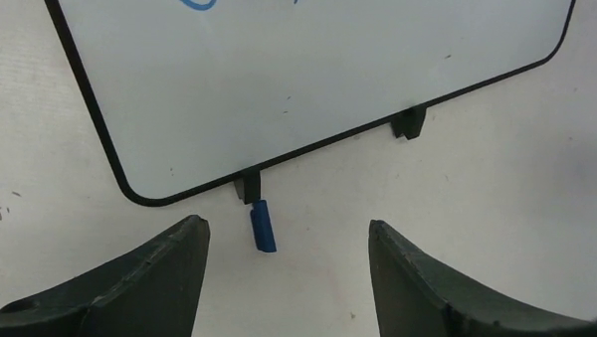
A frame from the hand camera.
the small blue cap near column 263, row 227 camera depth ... 0.334 m
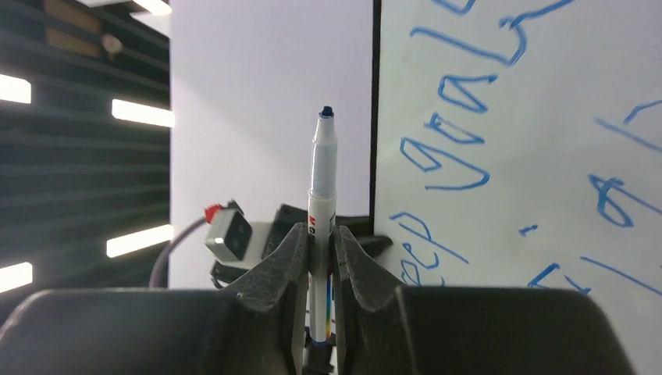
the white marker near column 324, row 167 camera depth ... 0.113 m
